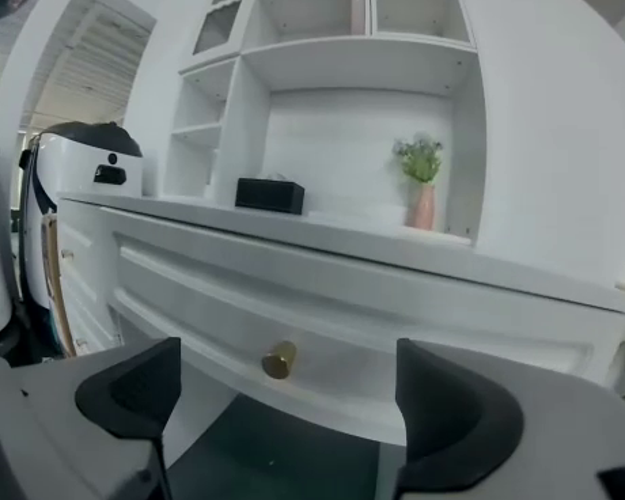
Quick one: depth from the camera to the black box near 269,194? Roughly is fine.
61 cm

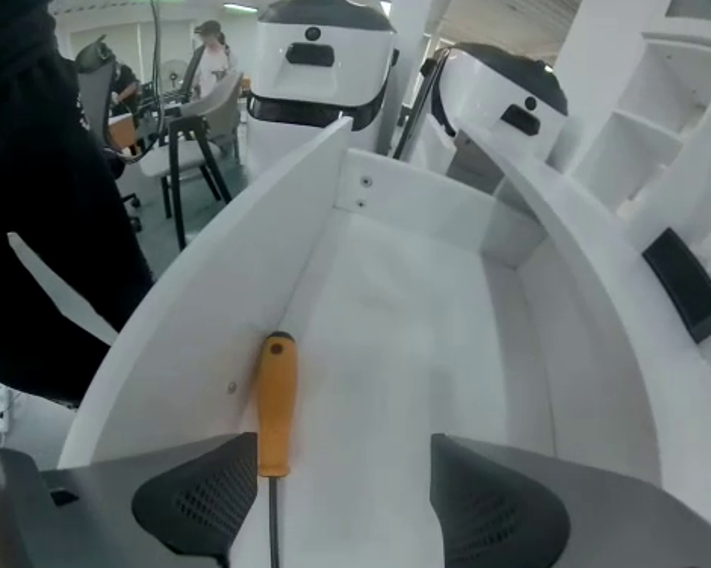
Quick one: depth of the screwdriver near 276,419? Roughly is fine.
12 cm

